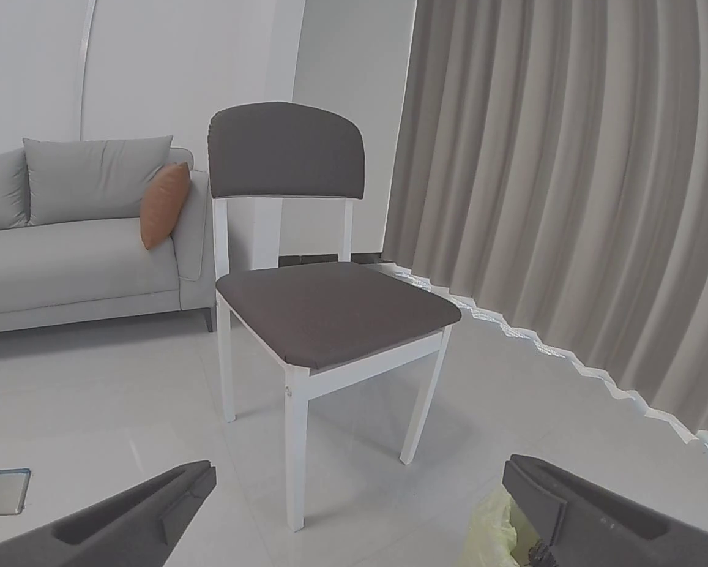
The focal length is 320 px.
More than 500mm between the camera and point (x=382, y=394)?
Yes
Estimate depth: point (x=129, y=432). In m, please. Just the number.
0.680
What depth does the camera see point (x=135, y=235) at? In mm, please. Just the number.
983
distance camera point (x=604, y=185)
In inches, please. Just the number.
45.7
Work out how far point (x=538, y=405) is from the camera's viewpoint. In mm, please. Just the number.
1005
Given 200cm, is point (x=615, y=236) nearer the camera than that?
Yes
